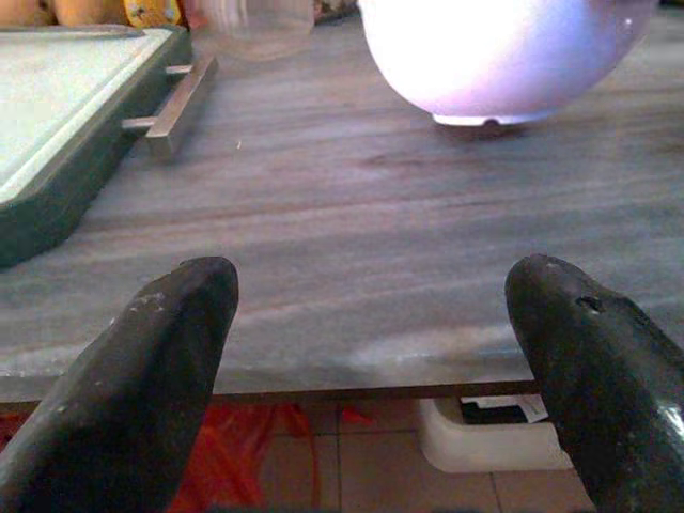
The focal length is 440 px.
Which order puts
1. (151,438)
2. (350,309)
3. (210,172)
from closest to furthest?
(151,438) < (350,309) < (210,172)

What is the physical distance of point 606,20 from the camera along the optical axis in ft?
0.526

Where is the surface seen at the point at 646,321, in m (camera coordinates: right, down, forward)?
(0.048, 0.011, 0.069)

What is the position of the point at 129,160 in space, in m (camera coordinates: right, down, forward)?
(-0.111, -0.048, 0.223)

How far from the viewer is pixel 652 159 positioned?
0.688 feet

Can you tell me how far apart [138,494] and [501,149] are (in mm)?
215

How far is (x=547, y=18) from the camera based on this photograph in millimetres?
156

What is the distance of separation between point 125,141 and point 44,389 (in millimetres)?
143

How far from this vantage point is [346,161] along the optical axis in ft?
0.718

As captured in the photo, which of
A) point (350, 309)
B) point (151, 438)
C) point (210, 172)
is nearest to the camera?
point (151, 438)

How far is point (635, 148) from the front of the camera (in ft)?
0.719

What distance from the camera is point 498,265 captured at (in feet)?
0.517

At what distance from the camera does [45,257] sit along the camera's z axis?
166 mm

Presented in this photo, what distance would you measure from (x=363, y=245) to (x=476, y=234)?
4.5cm

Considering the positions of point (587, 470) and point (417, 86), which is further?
point (417, 86)

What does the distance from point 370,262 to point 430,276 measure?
0.073ft

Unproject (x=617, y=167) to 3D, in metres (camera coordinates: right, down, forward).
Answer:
(0.129, -0.041, 0.206)

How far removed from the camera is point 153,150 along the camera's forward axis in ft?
0.697

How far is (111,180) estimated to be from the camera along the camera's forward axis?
20.9 cm

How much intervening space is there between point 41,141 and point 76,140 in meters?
0.017

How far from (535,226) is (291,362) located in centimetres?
11.2

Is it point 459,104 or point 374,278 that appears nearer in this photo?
point 374,278

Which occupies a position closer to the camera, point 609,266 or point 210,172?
point 609,266
